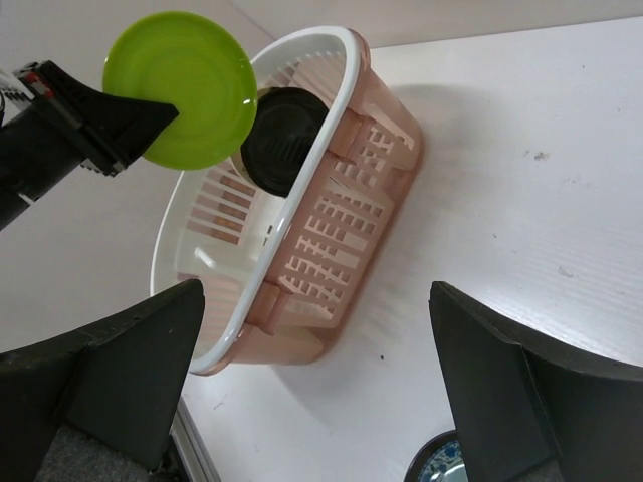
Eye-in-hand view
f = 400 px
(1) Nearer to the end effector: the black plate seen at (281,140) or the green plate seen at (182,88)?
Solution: The green plate is nearest.
